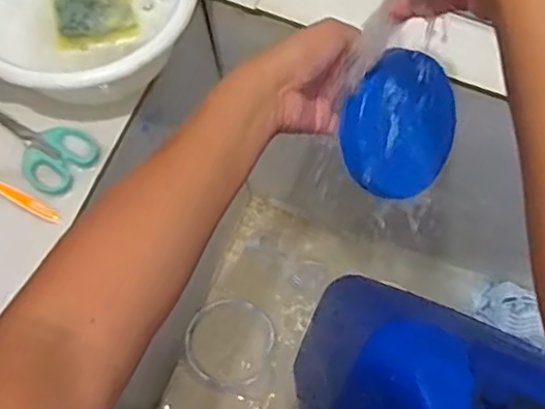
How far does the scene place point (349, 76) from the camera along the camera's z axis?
0.466 metres

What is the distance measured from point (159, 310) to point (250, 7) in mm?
373

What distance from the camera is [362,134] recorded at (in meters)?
0.497

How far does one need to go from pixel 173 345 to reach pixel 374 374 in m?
0.520

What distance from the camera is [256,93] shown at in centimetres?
42.3

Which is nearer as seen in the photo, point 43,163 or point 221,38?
point 43,163

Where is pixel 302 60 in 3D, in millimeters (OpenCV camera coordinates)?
(21, -98, 445)

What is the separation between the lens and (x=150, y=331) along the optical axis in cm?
35.7

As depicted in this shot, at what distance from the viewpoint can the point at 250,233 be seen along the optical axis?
96.1cm

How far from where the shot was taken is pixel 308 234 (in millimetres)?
960

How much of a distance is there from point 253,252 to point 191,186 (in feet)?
1.891

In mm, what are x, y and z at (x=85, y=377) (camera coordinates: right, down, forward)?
(-92, 85, 306)

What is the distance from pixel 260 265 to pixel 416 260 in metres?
0.253

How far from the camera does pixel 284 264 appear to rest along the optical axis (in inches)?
36.98

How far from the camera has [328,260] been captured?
941 millimetres

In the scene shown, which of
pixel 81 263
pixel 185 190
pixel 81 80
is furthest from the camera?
pixel 81 80

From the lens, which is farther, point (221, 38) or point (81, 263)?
point (221, 38)

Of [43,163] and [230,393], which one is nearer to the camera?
[43,163]

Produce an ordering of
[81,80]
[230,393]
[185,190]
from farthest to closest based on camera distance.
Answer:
[230,393] > [81,80] > [185,190]

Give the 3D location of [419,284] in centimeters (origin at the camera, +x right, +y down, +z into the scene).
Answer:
(23.5, 12.8, 98.2)

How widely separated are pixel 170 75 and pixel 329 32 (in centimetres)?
26.0

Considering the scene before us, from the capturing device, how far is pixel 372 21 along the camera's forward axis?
0.430 meters

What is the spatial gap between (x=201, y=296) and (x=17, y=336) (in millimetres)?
629
